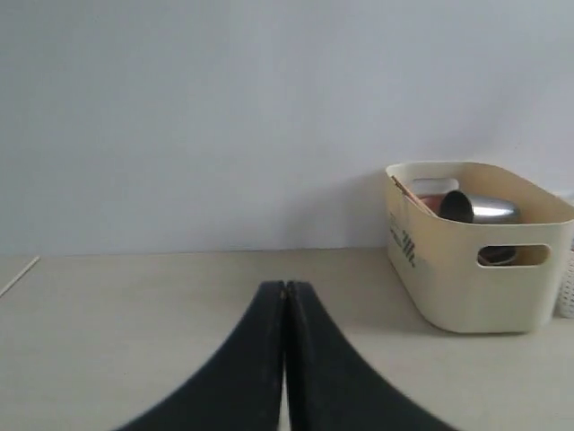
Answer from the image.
The cup near (480, 211) or the spot at (555, 192): which one is nearer the camera?
Options: the spot at (555, 192) | the cup near (480, 211)
Answer:
the cup near (480, 211)
distance from the cup near (480, 211) to the spot at (555, 192)?
Options: 0.251 meters | 0.118 meters | 1.139 meters | 0.534 meters
Answer:
0.251 meters
need distance the spot at (392, 223) to the spot at (389, 329)
Options: 0.166 meters | 0.076 meters
Answer:
0.166 meters
How much distance separates the camera from the spot at (389, 329)?
Options: 0.104 meters | 0.527 meters | 0.179 meters | 0.307 meters
Answer:
0.527 meters
How far does the spot at (224, 65) lie from the point of view of this shot?
Options: 1.217 meters | 2.411 meters | 0.614 meters
Answer:
0.614 meters
i need the depth for the spot at (392, 223)
Options: 1.382 meters | 0.640 meters
Answer:
0.640 meters
Is the spot at (40, 125) less than 2 meters out from the lens?
Options: Yes | No
Answer:
Yes
How far is the spot at (377, 319) from me, looking through this camera?
Options: 0.547 meters | 1.908 meters | 3.563 meters | 1.022 meters
Answer:
0.547 meters
